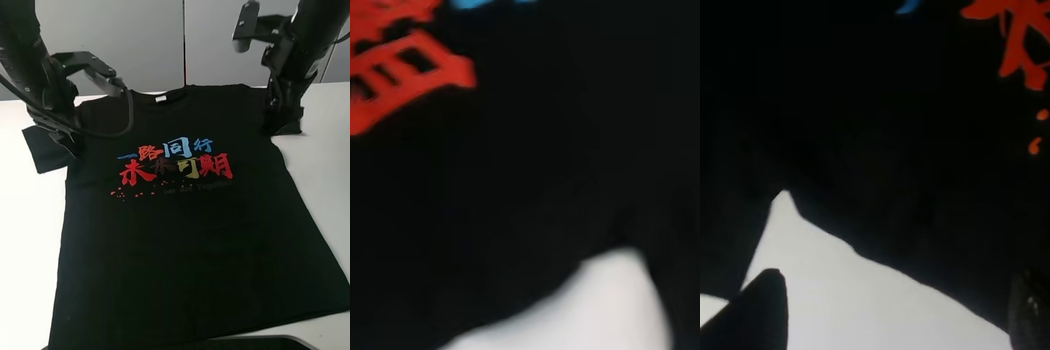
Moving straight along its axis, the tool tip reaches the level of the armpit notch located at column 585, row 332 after 144mm.
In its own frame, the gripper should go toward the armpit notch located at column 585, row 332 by 55mm right and 112mm down.
